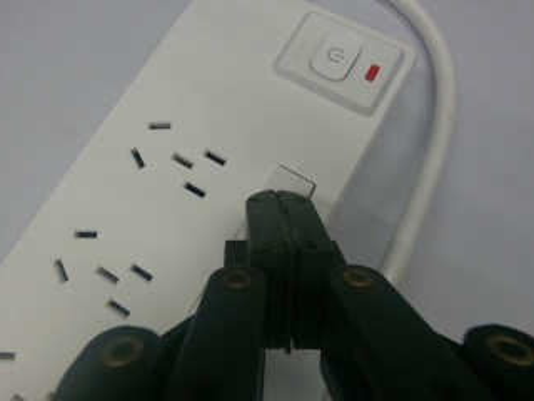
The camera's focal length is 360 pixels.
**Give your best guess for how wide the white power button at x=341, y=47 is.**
~0.5 inches

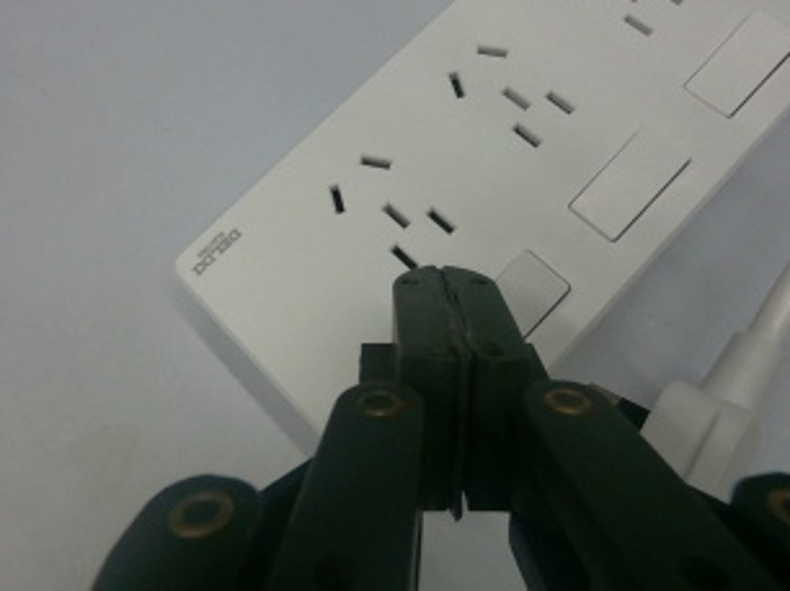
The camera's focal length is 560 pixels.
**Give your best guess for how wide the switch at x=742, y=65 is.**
~0.5 inches

